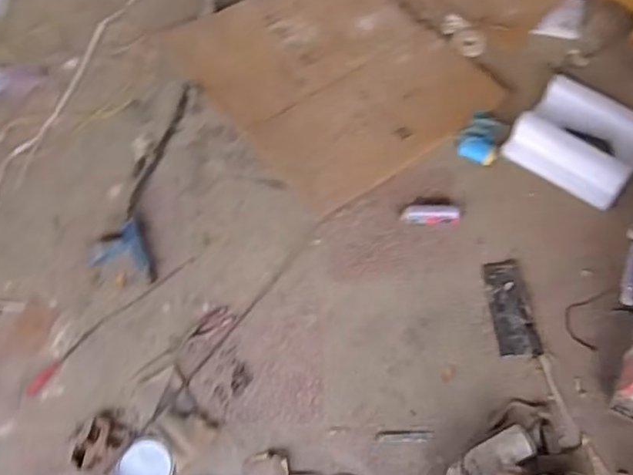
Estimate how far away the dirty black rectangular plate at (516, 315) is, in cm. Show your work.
Edges: (498, 261), (523, 357)
Physical size ≈ 26.4 cm
Size in pixels = √((523 − 498)² + (357 − 261)²) = 99 px
Focal length ≈ 620 px
Distance from the camera = focal length × physical size ÷ size in pixels = 620 × 26.4 ÷ 99 = 165.3 cm
